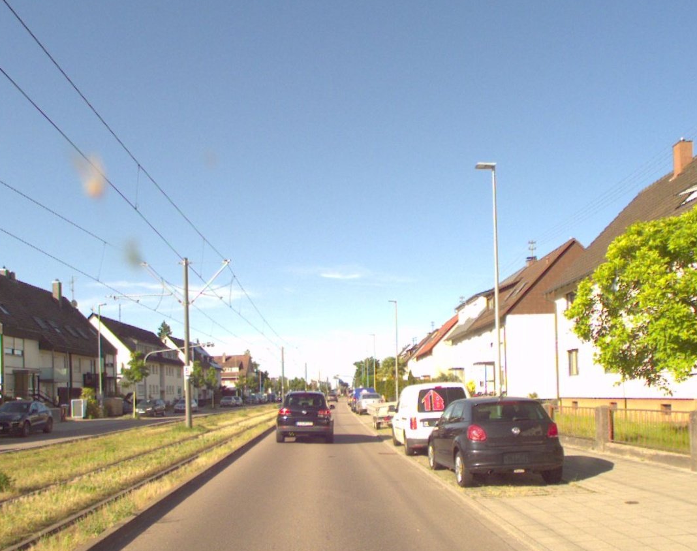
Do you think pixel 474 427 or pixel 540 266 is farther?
pixel 540 266

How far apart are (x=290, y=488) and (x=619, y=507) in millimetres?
4904

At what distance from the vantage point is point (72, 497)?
886cm

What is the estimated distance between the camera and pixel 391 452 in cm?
1705

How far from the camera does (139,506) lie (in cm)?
793

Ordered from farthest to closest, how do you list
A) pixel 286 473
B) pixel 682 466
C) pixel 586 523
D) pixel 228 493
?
pixel 286 473 > pixel 682 466 > pixel 228 493 > pixel 586 523

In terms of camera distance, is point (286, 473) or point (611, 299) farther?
point (611, 299)

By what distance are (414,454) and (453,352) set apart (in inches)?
1751

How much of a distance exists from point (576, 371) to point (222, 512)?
26462mm

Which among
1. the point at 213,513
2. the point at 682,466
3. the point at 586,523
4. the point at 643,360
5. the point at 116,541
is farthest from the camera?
the point at 643,360

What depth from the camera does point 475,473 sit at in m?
10.3

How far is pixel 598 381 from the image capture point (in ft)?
90.9

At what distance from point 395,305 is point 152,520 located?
44.3 meters

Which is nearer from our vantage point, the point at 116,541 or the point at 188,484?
the point at 116,541

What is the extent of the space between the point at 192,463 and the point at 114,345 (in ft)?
212

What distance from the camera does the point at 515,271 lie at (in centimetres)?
5449

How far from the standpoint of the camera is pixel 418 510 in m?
8.22

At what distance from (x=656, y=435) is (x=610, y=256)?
13.5 ft

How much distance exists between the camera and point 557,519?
7204 millimetres

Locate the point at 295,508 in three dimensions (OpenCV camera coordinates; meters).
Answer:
(-0.74, 3.12, 8.21)

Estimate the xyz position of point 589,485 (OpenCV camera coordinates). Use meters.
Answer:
(3.71, 3.22, 9.69)

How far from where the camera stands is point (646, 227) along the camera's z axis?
47.9 feet

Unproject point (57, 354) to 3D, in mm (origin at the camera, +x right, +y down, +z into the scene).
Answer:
(-25212, 6650, 52643)
